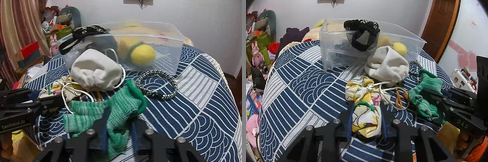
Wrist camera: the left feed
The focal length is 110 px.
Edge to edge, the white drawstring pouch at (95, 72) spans 0.071 metres.
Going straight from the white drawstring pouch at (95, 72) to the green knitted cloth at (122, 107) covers 0.070 metres.
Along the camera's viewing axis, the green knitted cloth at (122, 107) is 0.098 metres out.
